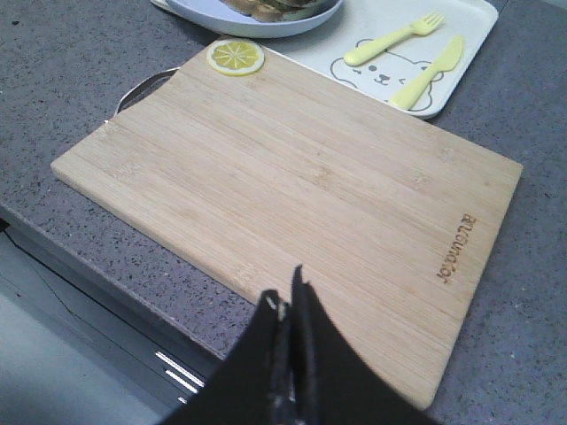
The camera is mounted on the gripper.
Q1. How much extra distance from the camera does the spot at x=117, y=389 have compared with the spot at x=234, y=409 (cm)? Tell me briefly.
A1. by 103.5 cm

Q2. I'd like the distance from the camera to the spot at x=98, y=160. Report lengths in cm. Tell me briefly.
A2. Maybe 36.3 cm.

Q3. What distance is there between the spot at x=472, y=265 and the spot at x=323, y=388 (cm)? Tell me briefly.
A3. Around 29.4 cm.

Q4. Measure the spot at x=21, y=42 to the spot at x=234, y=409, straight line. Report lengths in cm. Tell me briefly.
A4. Roughly 52.3 cm.

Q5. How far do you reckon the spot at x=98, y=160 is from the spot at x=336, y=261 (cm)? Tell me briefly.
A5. Around 21.1 cm, point to point.

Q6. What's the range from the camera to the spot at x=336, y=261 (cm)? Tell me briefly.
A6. About 32.3 cm from the camera.

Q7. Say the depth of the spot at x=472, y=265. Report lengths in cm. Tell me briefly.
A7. Estimated at 33.0 cm.

